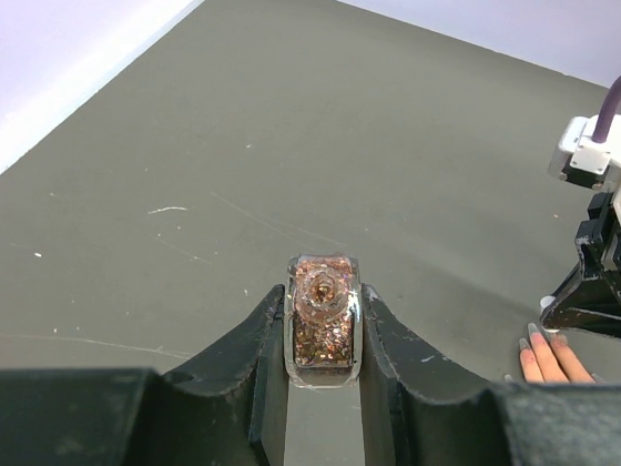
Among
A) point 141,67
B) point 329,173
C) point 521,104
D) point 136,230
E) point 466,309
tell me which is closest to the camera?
point 466,309

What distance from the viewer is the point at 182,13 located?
0.661 meters

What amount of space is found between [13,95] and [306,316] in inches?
21.73

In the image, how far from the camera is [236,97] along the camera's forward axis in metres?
0.565

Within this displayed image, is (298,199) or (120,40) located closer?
(298,199)

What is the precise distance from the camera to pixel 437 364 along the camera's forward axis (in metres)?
0.082

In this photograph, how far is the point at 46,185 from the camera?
19.51 inches

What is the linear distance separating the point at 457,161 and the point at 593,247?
247mm

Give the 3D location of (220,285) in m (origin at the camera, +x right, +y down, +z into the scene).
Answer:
(-0.088, 0.052, 0.426)

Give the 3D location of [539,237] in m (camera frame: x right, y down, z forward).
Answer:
(0.241, 0.005, 0.446)

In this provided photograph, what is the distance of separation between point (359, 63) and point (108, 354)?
0.471 metres

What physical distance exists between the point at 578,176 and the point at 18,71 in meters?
0.574

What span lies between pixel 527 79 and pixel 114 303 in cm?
57.5

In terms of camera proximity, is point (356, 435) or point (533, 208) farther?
point (533, 208)

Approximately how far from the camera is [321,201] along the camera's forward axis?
47.6cm

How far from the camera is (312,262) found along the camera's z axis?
124 millimetres

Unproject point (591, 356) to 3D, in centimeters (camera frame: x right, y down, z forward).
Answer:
(25.5, 11.2, 38.1)

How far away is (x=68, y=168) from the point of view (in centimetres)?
50.9

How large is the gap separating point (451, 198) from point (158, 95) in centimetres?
39.2

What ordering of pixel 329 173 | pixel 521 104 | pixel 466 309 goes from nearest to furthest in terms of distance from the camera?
pixel 466 309
pixel 329 173
pixel 521 104

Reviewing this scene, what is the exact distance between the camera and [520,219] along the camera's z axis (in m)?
0.459

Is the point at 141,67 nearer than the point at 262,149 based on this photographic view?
No

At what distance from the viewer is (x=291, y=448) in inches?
13.74
